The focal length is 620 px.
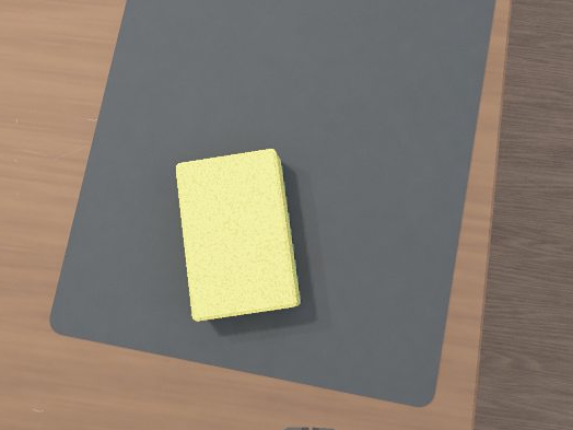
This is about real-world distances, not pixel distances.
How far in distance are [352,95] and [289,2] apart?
8.3 centimetres

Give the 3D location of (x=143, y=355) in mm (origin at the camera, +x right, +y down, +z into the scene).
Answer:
(-95, 93, 419)

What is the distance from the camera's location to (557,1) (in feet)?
3.66

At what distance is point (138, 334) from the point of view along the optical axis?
0.42m

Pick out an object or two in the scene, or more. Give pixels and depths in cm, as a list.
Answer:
- sponge (237, 235): 38.6 cm

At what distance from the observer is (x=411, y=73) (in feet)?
1.38

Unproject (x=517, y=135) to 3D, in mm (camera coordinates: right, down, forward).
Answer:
(419, -145, 1094)

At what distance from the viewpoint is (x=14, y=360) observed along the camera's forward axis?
429 mm

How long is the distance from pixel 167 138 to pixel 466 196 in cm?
20.9

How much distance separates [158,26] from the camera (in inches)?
17.59

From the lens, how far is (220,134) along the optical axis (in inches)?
16.98

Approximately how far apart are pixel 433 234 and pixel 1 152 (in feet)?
1.01

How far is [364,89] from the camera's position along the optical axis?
0.42 meters

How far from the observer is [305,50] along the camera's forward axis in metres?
0.43
